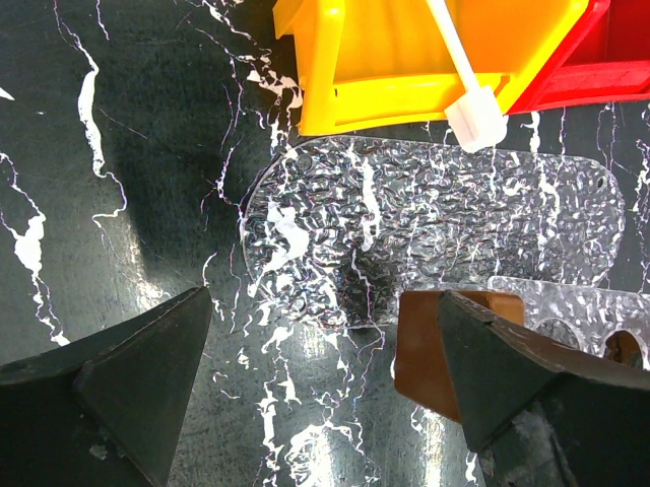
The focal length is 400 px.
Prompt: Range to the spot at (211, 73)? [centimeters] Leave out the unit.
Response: 19.8

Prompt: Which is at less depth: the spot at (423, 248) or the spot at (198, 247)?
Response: spot at (198, 247)

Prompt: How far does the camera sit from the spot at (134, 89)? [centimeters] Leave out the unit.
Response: 18.8

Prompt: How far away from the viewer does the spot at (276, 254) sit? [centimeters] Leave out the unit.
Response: 22.9

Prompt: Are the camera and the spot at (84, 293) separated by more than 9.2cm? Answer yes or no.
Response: yes

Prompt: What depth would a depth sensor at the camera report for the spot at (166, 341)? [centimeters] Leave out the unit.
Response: 10.9

